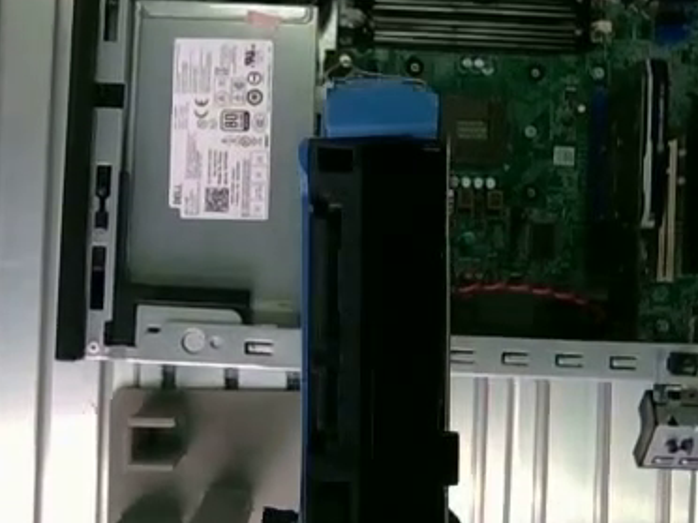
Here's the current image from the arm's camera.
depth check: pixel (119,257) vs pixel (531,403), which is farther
Pixel (531,403).

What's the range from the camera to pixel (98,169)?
It's about 11.9 inches away.

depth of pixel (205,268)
I'd say 12.3 inches.

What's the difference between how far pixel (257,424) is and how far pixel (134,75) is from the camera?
The gap is 6.2 inches.

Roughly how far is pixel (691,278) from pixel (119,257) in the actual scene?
About 13.6 inches, straight-line.

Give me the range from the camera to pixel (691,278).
Depth: 18.2 inches.

